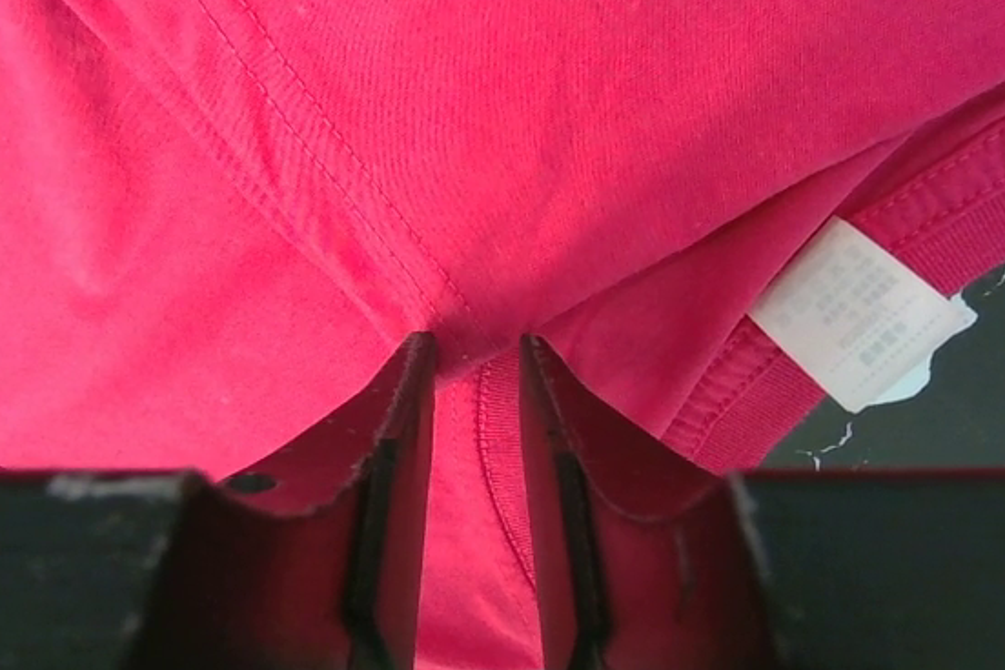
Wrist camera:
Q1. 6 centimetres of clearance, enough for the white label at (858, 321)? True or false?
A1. True.

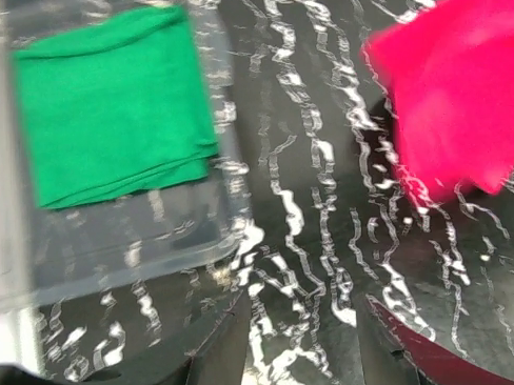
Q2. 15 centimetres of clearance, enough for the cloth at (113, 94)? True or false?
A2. False.

